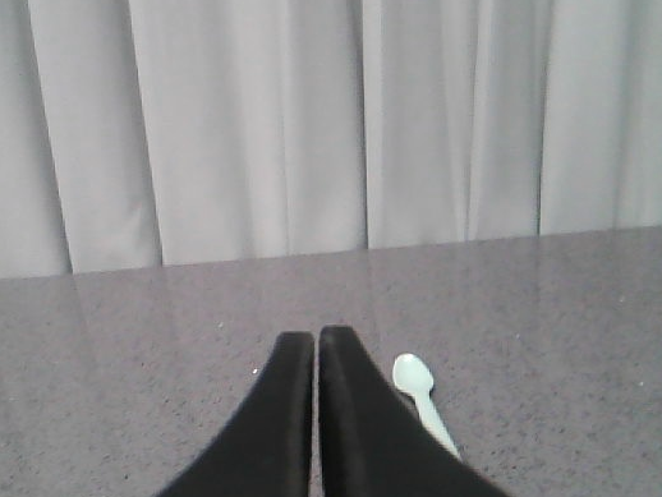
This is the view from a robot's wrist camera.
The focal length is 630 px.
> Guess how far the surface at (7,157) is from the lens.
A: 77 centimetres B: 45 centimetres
A
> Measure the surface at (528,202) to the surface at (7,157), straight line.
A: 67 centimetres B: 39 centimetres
A
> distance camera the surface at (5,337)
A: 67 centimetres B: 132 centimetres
A
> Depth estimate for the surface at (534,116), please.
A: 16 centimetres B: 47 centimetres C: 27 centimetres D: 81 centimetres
D
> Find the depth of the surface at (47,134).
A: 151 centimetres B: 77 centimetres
B
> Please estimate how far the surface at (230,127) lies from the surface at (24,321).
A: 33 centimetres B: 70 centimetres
A
